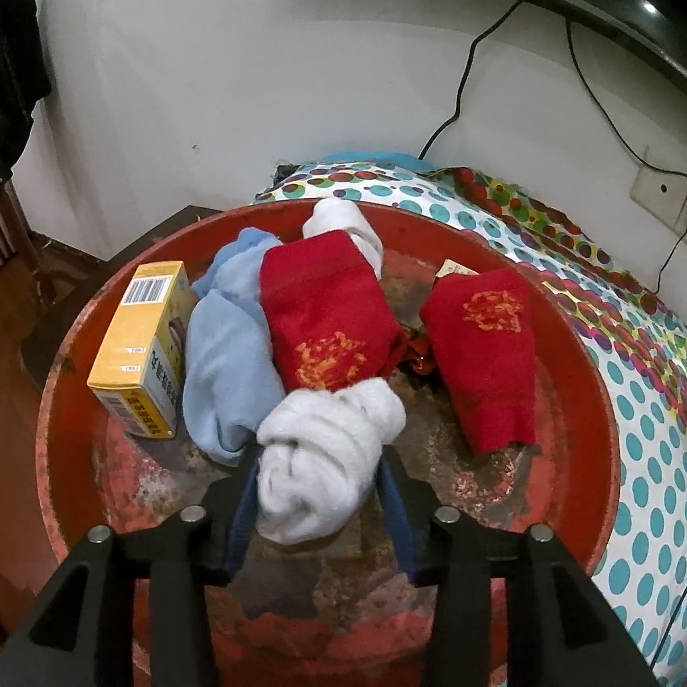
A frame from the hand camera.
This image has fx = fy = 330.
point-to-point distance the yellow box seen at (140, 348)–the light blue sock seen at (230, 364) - 4.5 centimetres
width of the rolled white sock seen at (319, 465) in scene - 4.1 centimetres
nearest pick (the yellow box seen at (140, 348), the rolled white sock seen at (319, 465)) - The rolled white sock
